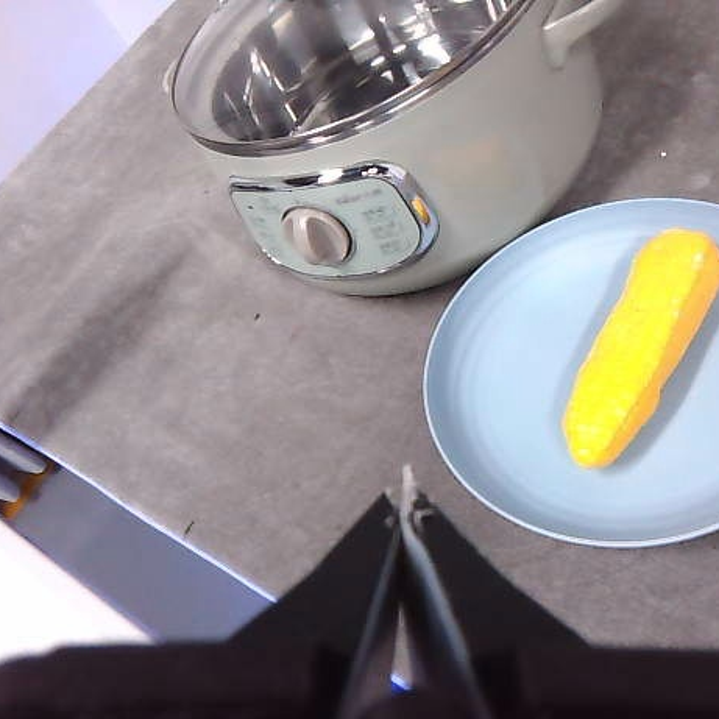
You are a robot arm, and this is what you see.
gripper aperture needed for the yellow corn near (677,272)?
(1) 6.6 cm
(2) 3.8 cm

2

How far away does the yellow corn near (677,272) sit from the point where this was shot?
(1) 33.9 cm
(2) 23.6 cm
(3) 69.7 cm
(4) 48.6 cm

1

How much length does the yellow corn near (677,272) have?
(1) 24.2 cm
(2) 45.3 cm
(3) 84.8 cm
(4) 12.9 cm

4

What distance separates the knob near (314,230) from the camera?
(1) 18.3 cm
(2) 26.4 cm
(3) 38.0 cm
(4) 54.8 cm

3

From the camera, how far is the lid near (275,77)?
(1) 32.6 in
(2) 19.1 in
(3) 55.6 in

2

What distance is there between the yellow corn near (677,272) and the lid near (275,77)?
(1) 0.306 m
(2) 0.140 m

1

